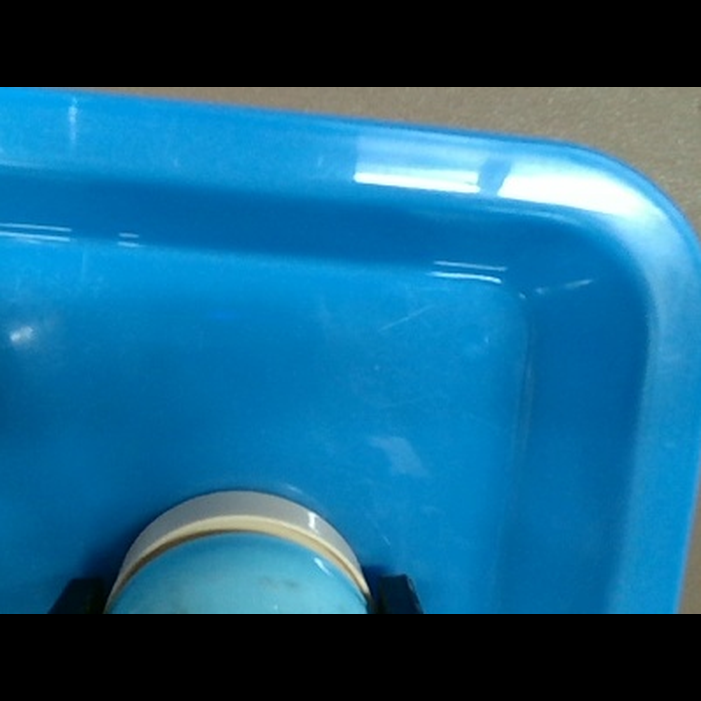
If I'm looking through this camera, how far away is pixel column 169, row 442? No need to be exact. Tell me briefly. Close to 6 inches.
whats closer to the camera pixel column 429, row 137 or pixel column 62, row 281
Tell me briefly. pixel column 429, row 137
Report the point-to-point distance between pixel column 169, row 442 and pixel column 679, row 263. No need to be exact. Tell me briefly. Close to 4 inches.
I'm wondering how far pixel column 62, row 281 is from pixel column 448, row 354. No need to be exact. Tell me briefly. Looks like 3 inches.
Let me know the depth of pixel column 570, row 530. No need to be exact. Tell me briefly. Somewhere near 6 inches.
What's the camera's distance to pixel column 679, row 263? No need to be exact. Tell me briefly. I'd say 5 inches.
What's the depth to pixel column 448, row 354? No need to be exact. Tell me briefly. Somewhere near 6 inches.
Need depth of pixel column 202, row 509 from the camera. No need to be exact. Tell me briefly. 6 inches.
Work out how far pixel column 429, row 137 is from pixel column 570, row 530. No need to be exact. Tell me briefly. It's about 3 inches.
